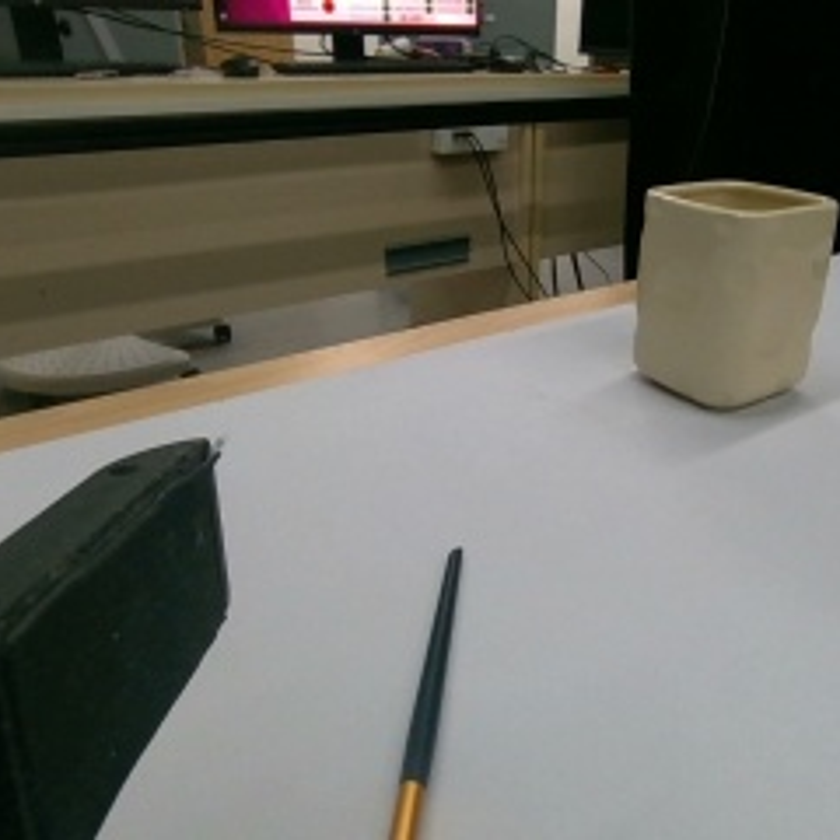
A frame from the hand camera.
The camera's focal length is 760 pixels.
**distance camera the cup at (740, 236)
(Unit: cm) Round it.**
36 cm

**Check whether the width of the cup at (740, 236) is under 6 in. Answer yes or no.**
yes

